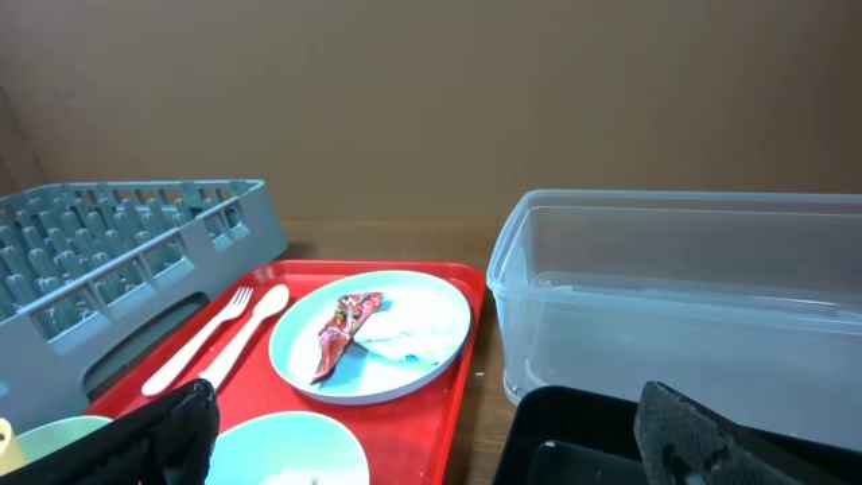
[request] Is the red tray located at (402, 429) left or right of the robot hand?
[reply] left
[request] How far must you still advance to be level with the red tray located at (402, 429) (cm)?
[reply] 15.6
